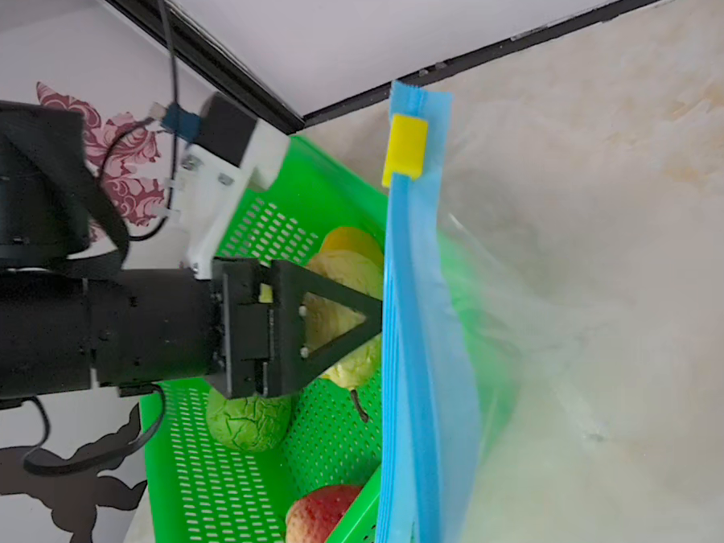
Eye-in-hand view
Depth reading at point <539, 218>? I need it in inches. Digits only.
14.6
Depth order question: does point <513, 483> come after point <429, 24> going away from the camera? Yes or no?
No.
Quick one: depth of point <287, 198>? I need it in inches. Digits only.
20.5
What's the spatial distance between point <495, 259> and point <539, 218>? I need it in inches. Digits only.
1.6
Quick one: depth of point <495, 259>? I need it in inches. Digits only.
15.2
